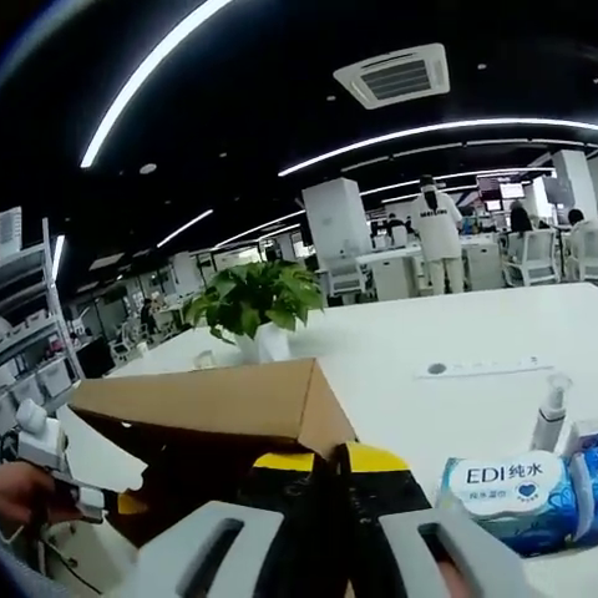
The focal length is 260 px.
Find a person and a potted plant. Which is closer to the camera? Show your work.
Person: pixel (432, 229), depth ≈ 246.0 cm
Potted plant: pixel (252, 300), depth ≈ 64.6 cm
Compare the depths: 64.6 < 246.0
Closer: potted plant
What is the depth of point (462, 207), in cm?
491.7
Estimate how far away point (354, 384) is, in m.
0.54
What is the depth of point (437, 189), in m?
2.38
